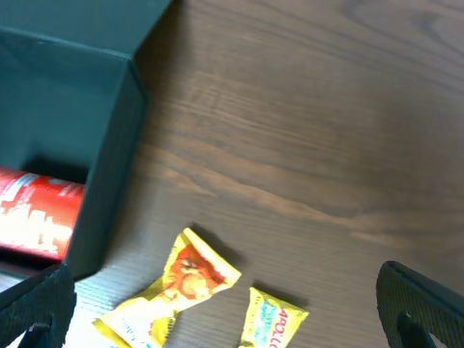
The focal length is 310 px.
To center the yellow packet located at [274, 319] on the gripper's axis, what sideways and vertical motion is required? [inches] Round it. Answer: Shift 2 in right and 6 in down.
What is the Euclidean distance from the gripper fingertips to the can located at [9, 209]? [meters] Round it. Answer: About 0.21 m.
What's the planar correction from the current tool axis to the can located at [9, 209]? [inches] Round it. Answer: It's 6 in left and 2 in down.
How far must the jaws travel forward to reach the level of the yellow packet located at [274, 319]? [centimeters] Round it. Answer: Something like 12 cm.
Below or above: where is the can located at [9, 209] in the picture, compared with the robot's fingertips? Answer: The can located at [9, 209] appears above the robot's fingertips in the picture.
